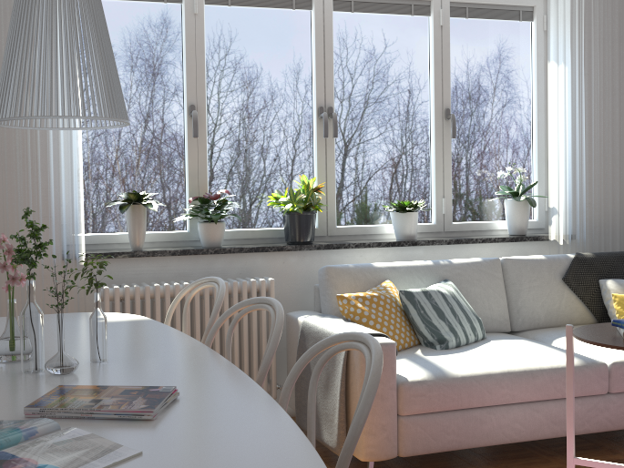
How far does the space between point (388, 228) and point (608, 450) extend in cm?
170

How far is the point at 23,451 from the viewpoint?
1.32 meters

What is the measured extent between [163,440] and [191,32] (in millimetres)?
3295

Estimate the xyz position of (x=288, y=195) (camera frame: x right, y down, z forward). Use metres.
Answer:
(-0.14, -0.22, 4.64)

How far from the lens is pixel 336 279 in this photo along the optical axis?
163 inches

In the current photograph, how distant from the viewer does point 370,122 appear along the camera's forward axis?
4.81 metres

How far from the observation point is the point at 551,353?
12.5 feet

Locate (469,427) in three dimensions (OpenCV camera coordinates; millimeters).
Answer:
(666, 821, 3496)

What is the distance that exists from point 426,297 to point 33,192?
1971 mm

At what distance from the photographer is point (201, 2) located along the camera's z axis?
438 centimetres

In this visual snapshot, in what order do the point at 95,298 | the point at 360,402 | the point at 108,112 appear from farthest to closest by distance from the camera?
the point at 95,298 → the point at 108,112 → the point at 360,402

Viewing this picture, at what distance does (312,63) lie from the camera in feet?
15.3

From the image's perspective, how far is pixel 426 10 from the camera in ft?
16.1

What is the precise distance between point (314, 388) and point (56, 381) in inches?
24.9

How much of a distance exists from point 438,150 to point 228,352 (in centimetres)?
290

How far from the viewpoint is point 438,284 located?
4.17 meters

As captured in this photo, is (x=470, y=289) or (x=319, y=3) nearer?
(x=470, y=289)

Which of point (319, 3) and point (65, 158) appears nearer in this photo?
point (65, 158)

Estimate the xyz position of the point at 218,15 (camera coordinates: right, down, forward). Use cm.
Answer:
(-52, -122, 446)

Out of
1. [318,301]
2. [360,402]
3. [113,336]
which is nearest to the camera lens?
[360,402]

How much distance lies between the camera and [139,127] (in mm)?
4331

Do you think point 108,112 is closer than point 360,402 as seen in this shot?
No

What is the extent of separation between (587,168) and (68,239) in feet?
10.1
